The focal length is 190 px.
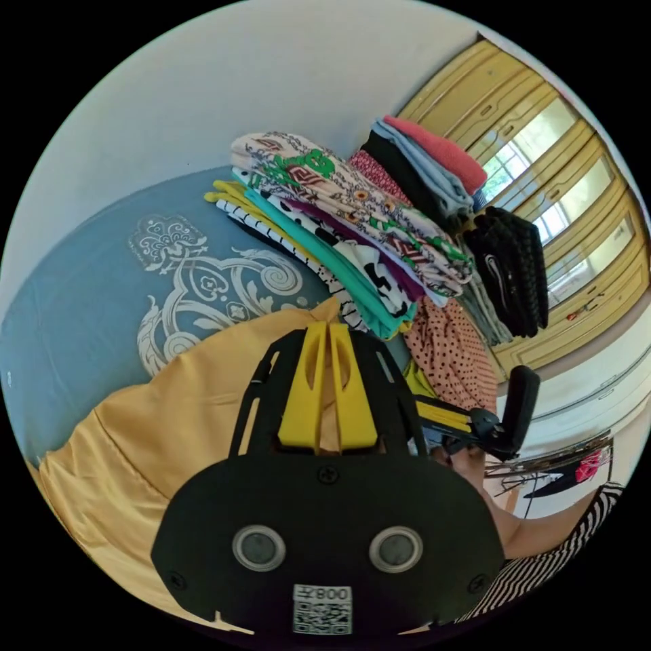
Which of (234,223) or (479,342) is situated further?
(479,342)

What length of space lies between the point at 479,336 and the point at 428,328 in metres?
0.395

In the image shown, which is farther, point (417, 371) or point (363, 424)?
point (417, 371)

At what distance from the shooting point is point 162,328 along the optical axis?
18.5cm

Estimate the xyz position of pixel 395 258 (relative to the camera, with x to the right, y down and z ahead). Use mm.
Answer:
(83, -89, 211)

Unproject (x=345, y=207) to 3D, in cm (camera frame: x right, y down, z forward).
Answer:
(2.2, -14.5, 19.3)

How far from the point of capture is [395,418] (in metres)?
0.068

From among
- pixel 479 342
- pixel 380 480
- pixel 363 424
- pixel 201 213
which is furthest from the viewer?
pixel 479 342

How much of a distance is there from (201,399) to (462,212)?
33.99 inches

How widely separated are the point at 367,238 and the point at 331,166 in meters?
0.119

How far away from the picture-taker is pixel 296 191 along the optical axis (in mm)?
199

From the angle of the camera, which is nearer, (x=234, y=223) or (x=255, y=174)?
(x=255, y=174)

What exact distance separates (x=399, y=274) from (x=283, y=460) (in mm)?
239

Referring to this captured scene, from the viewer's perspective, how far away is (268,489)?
43 millimetres

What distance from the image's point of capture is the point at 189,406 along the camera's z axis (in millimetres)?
158

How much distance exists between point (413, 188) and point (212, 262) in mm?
631

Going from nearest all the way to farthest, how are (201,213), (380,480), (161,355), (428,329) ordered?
(380,480), (161,355), (201,213), (428,329)

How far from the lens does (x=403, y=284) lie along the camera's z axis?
0.238m

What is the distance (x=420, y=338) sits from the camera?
37.8 cm

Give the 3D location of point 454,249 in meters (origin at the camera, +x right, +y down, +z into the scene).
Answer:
(0.143, -0.092, 0.174)

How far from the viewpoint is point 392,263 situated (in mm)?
224

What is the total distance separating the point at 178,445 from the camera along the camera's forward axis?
0.443 feet

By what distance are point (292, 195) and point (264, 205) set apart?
6.2cm
